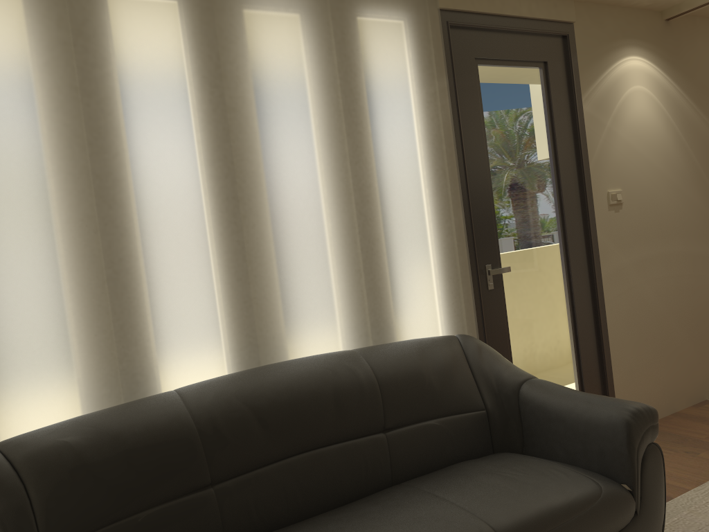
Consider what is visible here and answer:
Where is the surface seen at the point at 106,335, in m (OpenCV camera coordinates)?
(-0.91, 0.25, 2.25)

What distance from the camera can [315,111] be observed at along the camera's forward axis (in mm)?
2709

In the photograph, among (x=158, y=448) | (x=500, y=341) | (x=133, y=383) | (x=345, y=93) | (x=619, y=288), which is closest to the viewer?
(x=158, y=448)

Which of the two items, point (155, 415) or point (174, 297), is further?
point (174, 297)

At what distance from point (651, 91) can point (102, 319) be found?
356 cm

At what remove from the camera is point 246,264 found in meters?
2.53

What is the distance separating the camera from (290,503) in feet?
6.90

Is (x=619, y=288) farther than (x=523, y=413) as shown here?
Yes

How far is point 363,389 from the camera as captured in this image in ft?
7.61

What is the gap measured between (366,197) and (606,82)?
6.25 feet

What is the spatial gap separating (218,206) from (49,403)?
948 mm

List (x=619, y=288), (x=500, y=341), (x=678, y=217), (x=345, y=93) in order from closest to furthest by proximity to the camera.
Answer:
(x=345, y=93) < (x=500, y=341) < (x=619, y=288) < (x=678, y=217)

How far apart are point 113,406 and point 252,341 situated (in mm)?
579

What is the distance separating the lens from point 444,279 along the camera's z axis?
3039 mm

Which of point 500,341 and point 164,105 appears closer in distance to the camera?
point 164,105

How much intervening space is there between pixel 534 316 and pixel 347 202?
4.48 feet

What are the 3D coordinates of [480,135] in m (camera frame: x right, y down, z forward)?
(0.66, -0.69, 3.24)

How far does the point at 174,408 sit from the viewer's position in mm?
2053

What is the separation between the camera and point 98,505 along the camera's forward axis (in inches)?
72.0

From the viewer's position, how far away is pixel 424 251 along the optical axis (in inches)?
117

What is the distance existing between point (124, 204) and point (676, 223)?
345 cm

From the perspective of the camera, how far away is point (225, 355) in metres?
2.47

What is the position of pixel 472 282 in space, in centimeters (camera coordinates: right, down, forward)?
(61, 9, 315)
